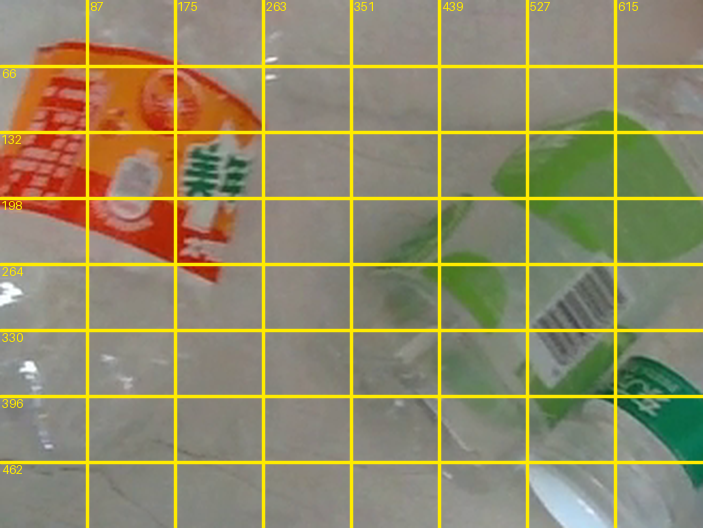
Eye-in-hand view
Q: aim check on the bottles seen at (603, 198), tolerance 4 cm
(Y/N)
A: N
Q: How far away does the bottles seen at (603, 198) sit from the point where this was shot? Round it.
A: 22 cm
